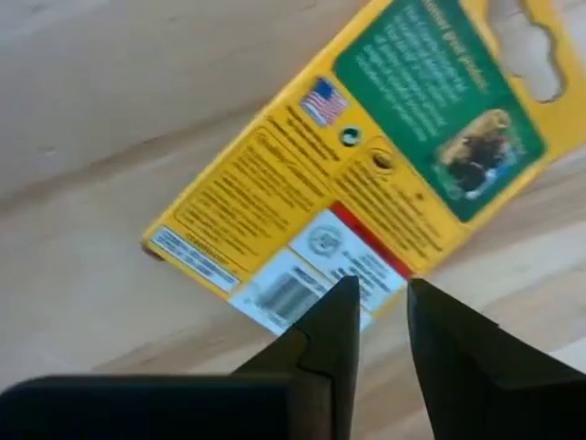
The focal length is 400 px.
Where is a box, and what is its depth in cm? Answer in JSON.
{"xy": [402, 138], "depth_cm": 10.1}
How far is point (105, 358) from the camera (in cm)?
12.1
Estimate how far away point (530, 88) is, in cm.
11.7
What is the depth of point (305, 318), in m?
0.08
